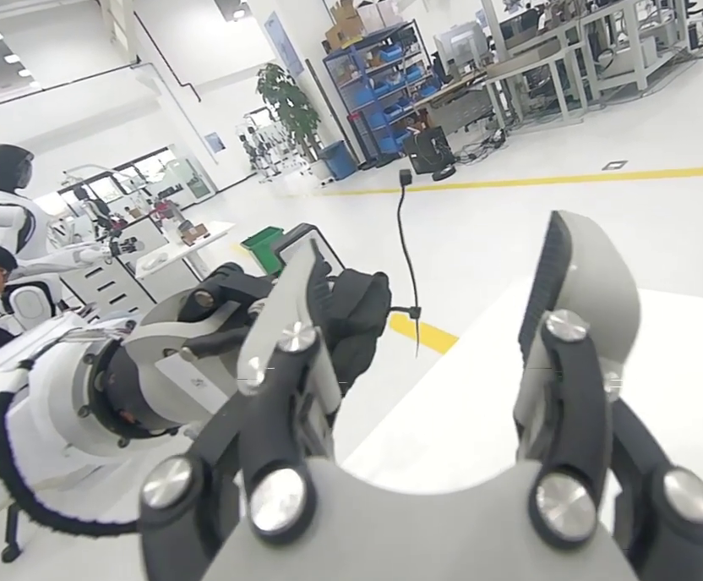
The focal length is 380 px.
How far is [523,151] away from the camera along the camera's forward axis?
115.16 inches

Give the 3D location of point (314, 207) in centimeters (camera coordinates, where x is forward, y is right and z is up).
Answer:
(441.2, -38.1, 98.1)

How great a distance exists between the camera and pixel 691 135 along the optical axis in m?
1.794

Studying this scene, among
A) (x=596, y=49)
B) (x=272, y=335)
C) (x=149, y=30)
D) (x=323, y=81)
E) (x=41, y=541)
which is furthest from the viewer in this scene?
(x=149, y=30)

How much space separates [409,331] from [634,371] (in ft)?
4.680

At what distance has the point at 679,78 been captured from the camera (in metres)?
2.484

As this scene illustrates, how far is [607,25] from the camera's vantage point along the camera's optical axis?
2.691 m

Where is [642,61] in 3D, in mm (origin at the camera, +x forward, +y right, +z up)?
(2557, 2478, 1950)

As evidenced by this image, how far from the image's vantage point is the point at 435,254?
224.8 centimetres

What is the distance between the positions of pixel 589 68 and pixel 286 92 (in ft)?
11.736

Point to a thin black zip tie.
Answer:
(405, 242)

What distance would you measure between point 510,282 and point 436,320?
15.23 inches

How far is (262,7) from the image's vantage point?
396.5 centimetres

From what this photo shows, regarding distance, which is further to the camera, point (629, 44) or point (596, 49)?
point (596, 49)

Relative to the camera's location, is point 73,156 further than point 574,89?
Yes

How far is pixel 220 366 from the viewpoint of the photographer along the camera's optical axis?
0.667 feet

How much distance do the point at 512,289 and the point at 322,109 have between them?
452.7 cm

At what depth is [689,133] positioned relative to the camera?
1814 millimetres
